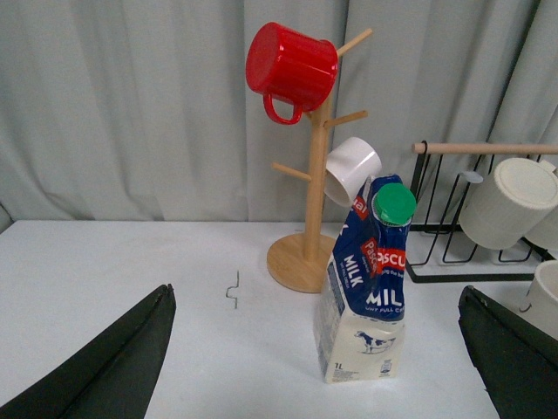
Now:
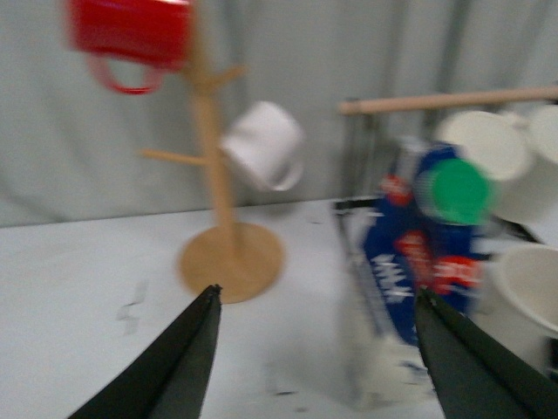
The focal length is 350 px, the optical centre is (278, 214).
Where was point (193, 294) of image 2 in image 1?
[283, 284]
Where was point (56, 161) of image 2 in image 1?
[176, 169]
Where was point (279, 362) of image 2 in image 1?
hidden
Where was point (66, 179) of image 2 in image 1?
[179, 184]
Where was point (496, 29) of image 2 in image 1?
[535, 99]
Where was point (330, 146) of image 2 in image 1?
hidden
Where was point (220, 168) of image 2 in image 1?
[321, 184]
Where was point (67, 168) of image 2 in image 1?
[183, 176]
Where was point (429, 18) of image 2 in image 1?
[484, 87]
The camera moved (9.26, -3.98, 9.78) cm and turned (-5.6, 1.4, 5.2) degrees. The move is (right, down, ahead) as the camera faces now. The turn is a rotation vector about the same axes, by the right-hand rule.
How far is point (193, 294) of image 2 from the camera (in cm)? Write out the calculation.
Same point in image 1: (283, 284)
Lens distortion: small
Corrected for the turn = (283, 284) rotated by (5.6, -1.4, -5.2) degrees = (279, 249)
Disparity in x = 279 - 193 = 86 px
Pixels from centre = 279 - 278 = 1 px
Depth = (focal length · move right - pixels from centre · move ahead) / disparity = (350 · 9.26 - 1 · 9.78) / 86 = (3241 - 9.78) / 86 = 3231.22 / 86 = 37.6 cm
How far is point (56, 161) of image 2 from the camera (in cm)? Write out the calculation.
Same point in image 1: (176, 169)
Lens distortion: small
Corrected for the turn = (176, 169) rotated by (5.6, -1.4, -5.2) degrees = (160, 143)
Disparity in x = 160 - 56 = 104 px
Pixels from centre = 160 - 278 = -118 px
Depth = (focal length · move right - pixels from centre · move ahead) / disparity = (350 · 9.26 - (-118) · 9.78) / 104 = (3241 - (-1154.04)) / 104 = 4395.04 / 104 = 42.3 cm
